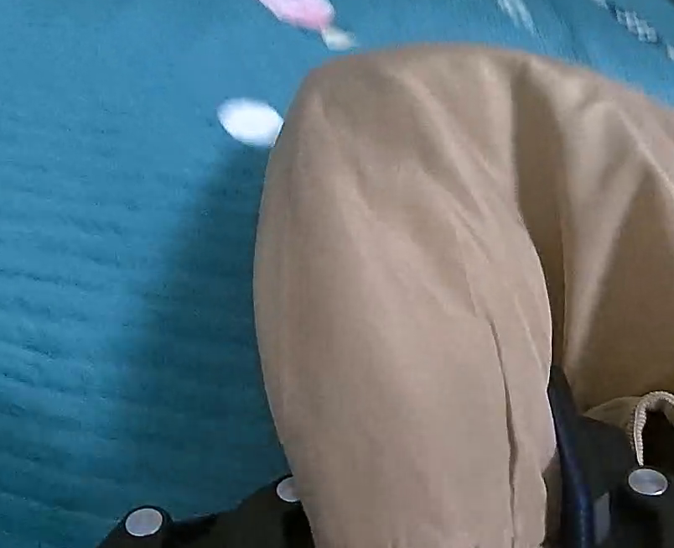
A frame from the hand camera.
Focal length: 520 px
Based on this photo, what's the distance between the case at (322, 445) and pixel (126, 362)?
Can't see any case.
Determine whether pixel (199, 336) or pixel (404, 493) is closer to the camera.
Pixel (404, 493).
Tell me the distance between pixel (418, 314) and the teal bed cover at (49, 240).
About 24.3 cm.
